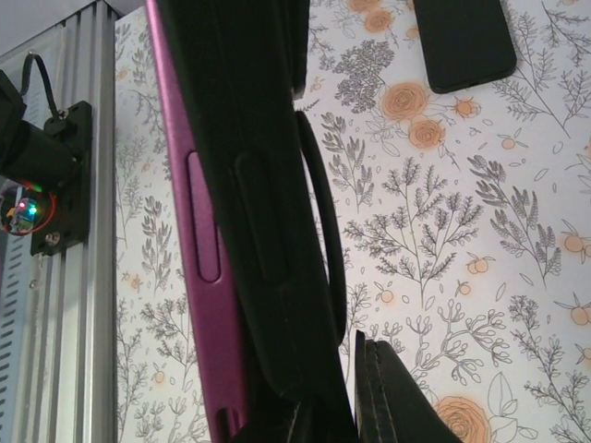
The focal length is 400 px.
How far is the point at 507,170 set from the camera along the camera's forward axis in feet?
0.924

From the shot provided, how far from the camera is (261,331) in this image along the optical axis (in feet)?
0.206

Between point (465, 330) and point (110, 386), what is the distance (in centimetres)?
30.8

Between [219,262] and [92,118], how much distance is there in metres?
0.531

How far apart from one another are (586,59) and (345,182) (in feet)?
0.696

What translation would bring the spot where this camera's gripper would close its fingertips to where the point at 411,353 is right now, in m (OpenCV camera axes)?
(0.068, 0.056, 0.170)

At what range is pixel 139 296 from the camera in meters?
0.386

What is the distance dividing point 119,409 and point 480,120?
1.263 ft

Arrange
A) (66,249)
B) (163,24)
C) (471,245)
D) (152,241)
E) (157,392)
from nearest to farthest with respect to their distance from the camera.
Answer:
1. (163,24)
2. (471,245)
3. (157,392)
4. (152,241)
5. (66,249)

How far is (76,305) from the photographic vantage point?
410 millimetres

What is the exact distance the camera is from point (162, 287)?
37.8 cm

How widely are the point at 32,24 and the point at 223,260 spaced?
2.551 ft

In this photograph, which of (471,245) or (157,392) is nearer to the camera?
(471,245)

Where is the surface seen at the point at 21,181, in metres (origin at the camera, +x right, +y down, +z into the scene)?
(-0.288, -0.042, 0.448)

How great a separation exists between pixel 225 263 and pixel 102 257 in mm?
408

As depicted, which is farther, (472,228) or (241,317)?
(472,228)

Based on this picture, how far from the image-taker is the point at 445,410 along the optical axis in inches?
9.58

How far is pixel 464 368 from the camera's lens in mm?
247

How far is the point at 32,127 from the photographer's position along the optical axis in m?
0.438

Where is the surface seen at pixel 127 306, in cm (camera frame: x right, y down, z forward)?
(-15.6, 8.0, 38.7)

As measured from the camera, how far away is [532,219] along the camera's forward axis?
0.262 metres

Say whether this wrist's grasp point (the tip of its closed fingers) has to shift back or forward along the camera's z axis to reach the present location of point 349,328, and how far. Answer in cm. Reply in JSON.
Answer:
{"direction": "forward", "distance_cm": 19.5}

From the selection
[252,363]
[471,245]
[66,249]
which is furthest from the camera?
[66,249]

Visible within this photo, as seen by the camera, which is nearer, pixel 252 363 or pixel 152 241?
pixel 252 363

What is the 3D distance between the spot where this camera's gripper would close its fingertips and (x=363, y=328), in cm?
20.0

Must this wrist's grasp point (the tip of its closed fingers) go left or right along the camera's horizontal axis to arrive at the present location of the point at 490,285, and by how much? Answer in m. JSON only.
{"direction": "right", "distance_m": 0.122}

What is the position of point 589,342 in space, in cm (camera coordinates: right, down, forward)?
(17.9, 7.4, 22.2)
